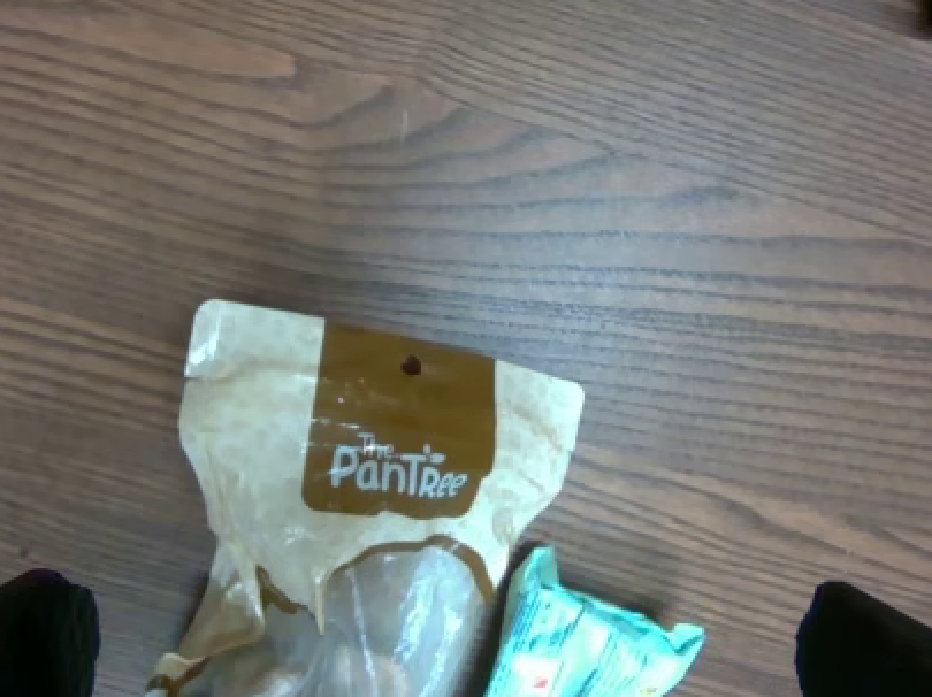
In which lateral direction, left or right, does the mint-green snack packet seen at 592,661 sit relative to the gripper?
The answer is right.
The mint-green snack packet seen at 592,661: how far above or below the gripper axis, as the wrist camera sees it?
5.9 inches down in the tool frame.
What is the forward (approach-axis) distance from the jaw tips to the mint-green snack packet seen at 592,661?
It's 4.9 inches.
